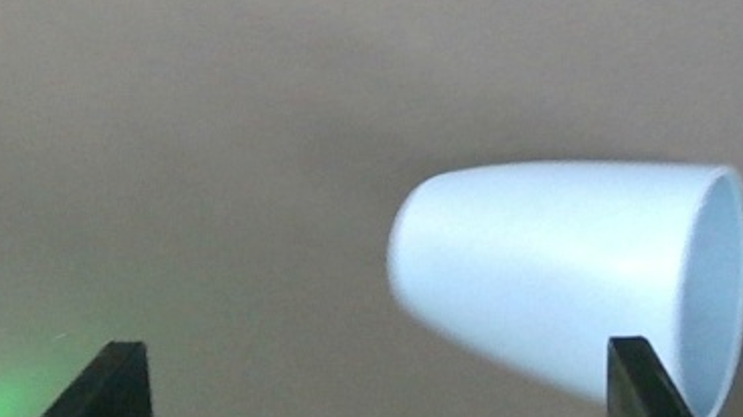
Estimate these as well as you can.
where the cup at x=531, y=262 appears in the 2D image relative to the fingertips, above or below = above
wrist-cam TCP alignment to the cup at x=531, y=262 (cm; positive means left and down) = (-4.0, -0.5)
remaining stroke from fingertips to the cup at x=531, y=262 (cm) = 7.4
